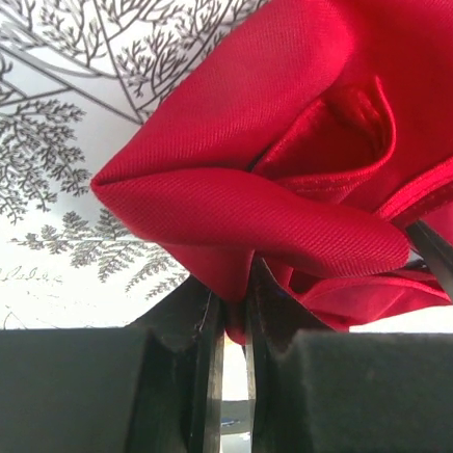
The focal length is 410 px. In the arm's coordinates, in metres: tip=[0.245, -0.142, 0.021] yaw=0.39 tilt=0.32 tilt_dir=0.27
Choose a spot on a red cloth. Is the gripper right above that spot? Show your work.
Red cloth: at (399, 89)
Going straight down, the gripper lands at: (230, 245)
Gap right in the image ~ 0.040 m
Gap up in the image ~ 0.069 m
Image right, in the arm's axes = (cos(yaw), sin(yaw)) = (cos(0.39), sin(0.39)) = (0.925, 0.380)
Image up, in the arm's axes = (-sin(yaw), cos(yaw)) = (-0.380, 0.925)
Move = gap right * image right + gap up * image up = 0.040 * (0.925, 0.380) + 0.069 * (-0.380, 0.925) = (0.011, 0.079) m
Goal = tip + move = (0.245, -0.142) + (0.011, 0.079) = (0.256, -0.063) m
Length of the move = sqrt(0.011**2 + 0.079**2) = 0.080 m
Lined up (within 0.02 m)? 0.080 >= 0.02, so no
